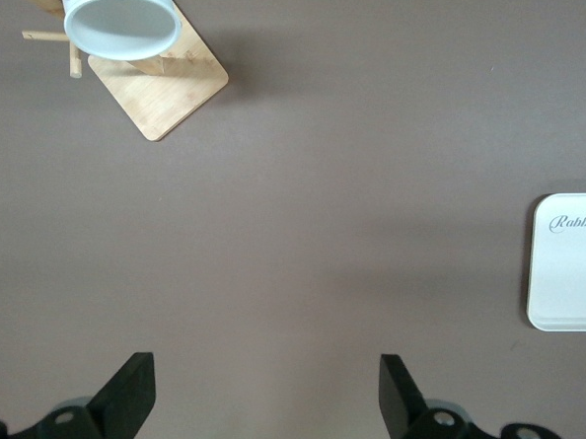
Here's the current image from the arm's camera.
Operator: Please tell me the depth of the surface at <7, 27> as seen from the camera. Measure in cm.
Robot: 59 centimeters.
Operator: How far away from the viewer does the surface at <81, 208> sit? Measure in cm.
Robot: 62 centimeters.
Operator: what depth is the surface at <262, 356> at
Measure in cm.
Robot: 64 centimeters.
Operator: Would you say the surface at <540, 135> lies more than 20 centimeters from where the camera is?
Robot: Yes.
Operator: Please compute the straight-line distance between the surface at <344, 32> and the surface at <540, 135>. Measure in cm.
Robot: 33 centimeters.
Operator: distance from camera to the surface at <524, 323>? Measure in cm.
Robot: 62 centimeters.
